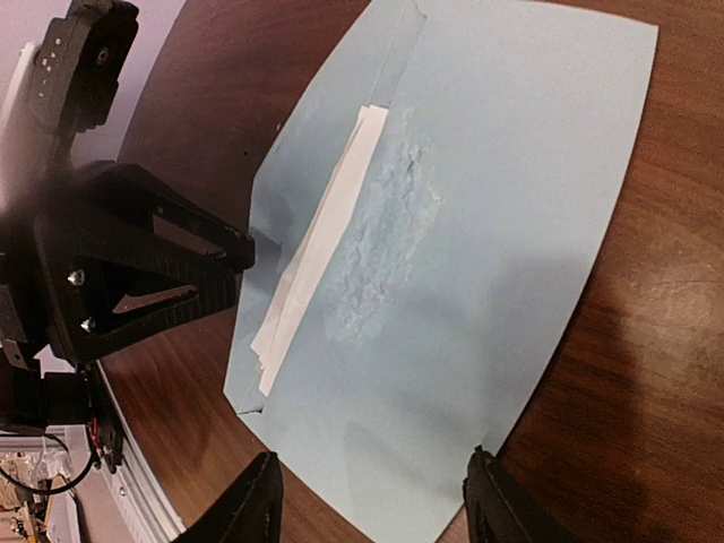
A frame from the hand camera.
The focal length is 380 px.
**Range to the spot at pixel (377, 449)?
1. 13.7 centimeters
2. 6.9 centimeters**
1.

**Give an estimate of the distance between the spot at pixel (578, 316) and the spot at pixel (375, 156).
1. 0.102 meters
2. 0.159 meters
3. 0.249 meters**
1.

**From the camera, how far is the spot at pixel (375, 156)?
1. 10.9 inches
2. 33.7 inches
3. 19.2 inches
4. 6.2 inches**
4.

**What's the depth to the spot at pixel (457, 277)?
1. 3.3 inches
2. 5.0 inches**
2.

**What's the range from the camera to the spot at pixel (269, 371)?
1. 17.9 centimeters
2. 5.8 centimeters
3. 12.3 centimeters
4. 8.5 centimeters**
1.

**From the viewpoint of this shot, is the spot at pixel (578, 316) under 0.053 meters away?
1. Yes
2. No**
2.

